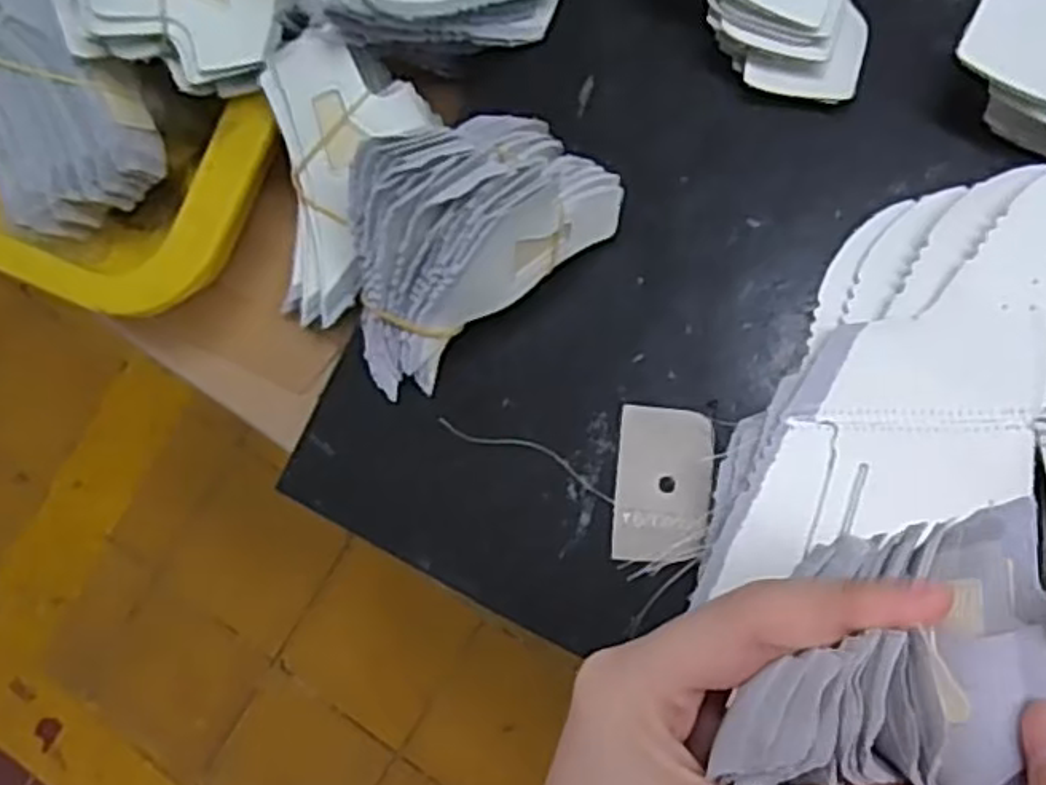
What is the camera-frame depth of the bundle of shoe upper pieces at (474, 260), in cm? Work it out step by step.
Edge pixels: (431, 126), (431, 394)
True size across the view ≈ 8.6 cm
Apparent size = 394 - 126 = 268 px
Focal length ≈ 930 px
Distance from the camera = focal length * true size / apparent size = 930 * 8.6 / 268 = 29.8 cm
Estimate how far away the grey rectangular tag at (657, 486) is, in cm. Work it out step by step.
Edge pixels: (668, 407), (655, 568)
True size across the view ≈ 5.4 cm
Apparent size = sqrt((668 - 655)^2 + (568 - 407)^2) = 162 px
Distance from the camera = focal length * true size / apparent size = 930 * 5.4 / 162 = 31.0 cm
